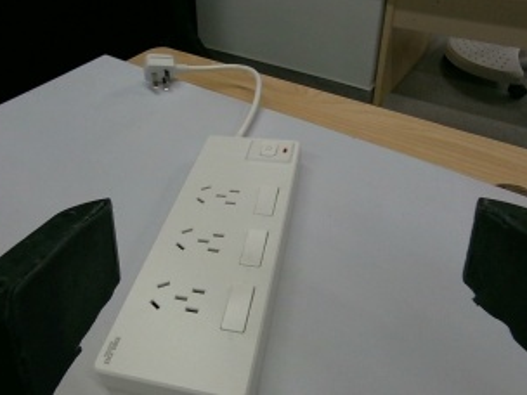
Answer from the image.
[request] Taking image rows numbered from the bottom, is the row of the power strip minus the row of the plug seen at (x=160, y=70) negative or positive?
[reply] Negative
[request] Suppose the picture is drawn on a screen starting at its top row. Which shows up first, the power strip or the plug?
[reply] The plug
